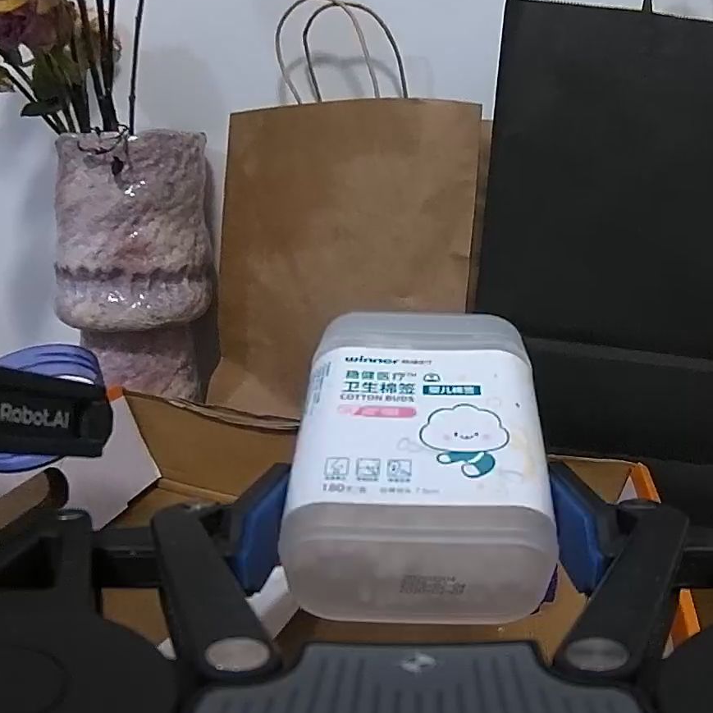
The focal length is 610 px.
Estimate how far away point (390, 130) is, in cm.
39.6
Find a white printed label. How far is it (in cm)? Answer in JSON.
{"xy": [419, 462], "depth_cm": 12.4}
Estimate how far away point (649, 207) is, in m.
0.321
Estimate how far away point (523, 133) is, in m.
0.331
